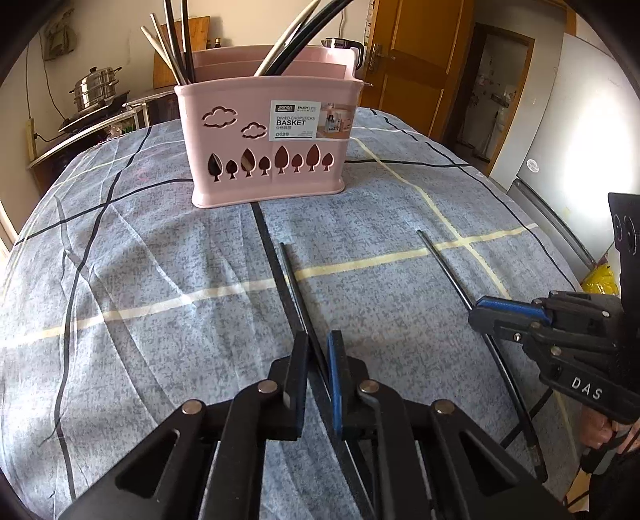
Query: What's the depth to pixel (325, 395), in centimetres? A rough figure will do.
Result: Around 11 cm.
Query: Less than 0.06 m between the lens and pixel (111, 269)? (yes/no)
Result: No
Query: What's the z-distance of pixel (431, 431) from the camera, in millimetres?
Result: 60 mm from the camera.
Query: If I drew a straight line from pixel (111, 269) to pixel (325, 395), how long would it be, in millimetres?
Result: Somewhere around 171 mm.
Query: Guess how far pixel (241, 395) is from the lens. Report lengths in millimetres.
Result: Pixel (241, 395) sits about 75 mm away.
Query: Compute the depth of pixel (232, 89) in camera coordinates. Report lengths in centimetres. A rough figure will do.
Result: 13 cm or so.
